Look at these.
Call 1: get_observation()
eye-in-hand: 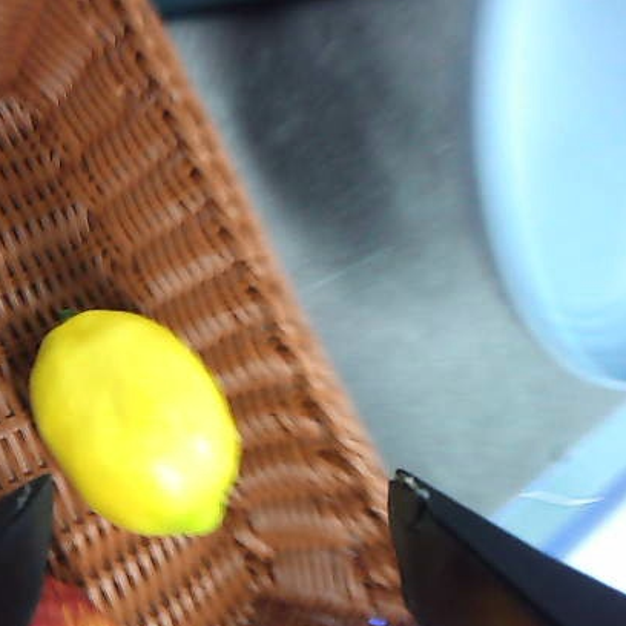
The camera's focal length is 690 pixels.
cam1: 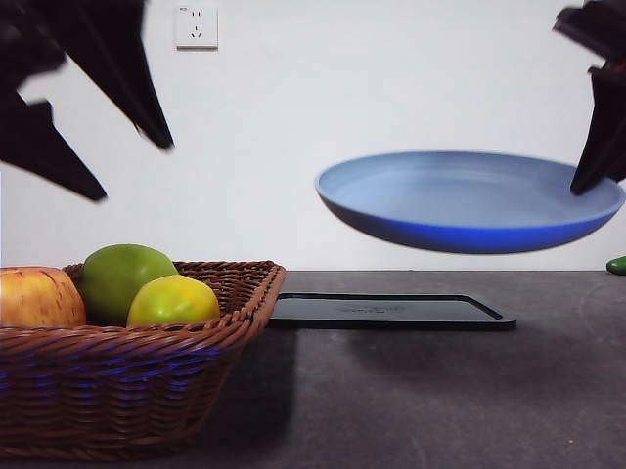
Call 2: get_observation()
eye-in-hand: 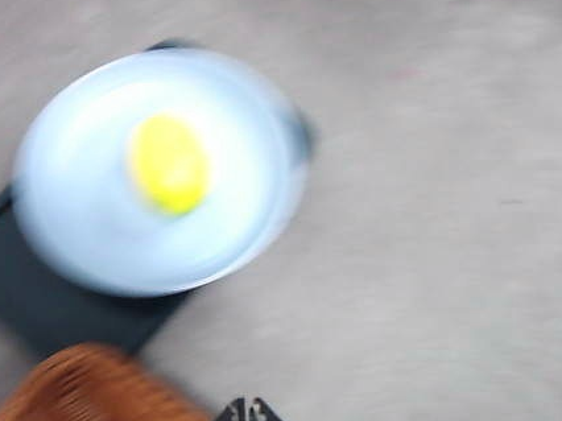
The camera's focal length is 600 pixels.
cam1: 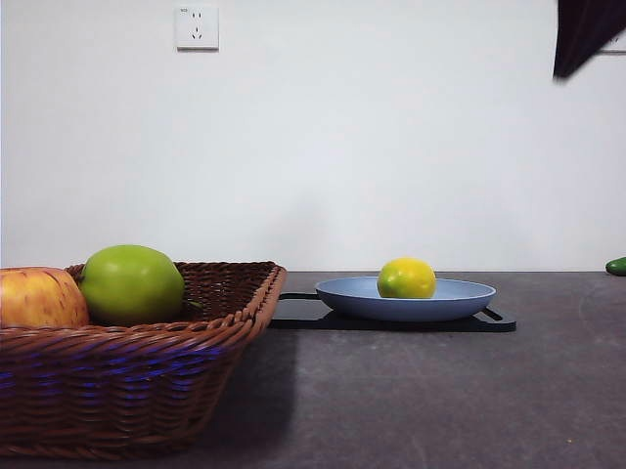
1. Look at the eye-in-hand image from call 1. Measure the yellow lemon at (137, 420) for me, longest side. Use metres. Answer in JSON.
{"result_m": 0.080}
